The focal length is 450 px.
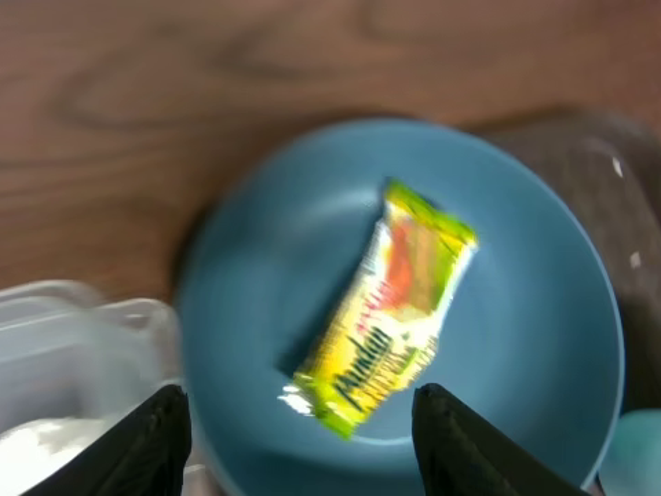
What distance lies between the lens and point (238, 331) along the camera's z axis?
9.30 inches

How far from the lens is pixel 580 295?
22.6 cm

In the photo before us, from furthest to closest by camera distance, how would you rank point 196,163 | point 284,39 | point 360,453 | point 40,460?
point 284,39
point 196,163
point 360,453
point 40,460

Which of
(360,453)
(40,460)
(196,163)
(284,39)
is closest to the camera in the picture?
(40,460)

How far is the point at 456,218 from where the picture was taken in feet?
0.831

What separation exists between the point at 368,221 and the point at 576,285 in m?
0.110

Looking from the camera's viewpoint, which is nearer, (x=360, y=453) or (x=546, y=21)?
(x=360, y=453)

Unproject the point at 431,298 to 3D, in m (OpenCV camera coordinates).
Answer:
(0.052, 0.026, 0.236)

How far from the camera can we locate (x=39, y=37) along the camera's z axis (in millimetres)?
282

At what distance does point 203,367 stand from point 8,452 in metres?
0.096

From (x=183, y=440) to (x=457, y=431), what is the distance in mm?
55

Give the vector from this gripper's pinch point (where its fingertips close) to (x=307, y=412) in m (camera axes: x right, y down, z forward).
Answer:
(-0.004, 0.051, 0.134)

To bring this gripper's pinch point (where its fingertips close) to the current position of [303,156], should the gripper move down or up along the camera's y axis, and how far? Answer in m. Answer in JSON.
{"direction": "up", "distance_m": 0.081}

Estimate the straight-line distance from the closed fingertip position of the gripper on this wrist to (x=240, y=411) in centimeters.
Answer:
14.0

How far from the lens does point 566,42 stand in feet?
1.022

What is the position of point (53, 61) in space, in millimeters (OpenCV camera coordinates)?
(-183, -123, 279)

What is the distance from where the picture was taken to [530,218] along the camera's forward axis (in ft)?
0.776

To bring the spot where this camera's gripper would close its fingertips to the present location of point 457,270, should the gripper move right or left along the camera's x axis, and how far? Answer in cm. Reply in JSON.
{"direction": "right", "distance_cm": 7.4}

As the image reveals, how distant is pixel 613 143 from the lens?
0.954 feet

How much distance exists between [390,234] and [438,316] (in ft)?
0.161

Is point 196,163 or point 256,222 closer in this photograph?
point 256,222

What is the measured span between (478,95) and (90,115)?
9.82 inches

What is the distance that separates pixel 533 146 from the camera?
0.942 ft

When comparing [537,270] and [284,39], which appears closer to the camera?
[537,270]

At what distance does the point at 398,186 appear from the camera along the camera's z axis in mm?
254

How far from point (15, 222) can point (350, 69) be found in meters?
0.229

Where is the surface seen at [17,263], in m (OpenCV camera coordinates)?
(-0.183, 0.009, 0.247)
